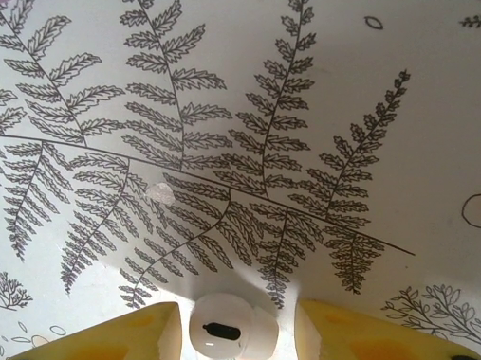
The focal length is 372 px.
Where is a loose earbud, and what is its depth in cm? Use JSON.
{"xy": [230, 330], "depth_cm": 8.8}
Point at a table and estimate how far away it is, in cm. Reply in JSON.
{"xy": [374, 74], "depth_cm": 6.4}
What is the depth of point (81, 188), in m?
0.095
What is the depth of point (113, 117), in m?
0.083
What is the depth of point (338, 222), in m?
0.079
